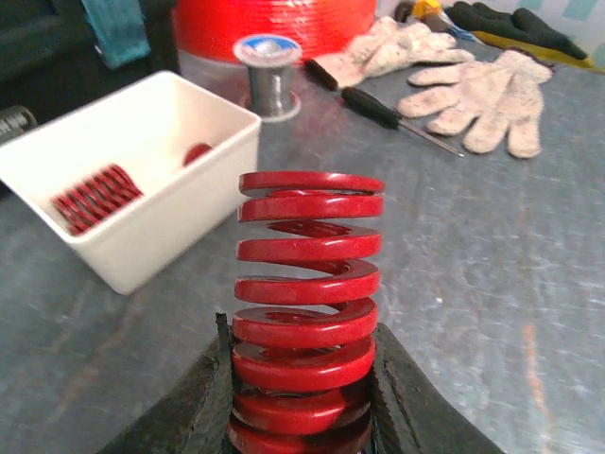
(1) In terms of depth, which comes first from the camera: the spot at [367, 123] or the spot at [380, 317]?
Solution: Should be the spot at [380, 317].
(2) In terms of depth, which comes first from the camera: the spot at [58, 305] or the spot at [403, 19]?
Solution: Should be the spot at [58, 305].
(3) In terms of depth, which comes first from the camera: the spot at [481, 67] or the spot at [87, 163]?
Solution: Should be the spot at [87, 163].
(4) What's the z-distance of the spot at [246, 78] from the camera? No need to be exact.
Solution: Estimated at 18 inches.
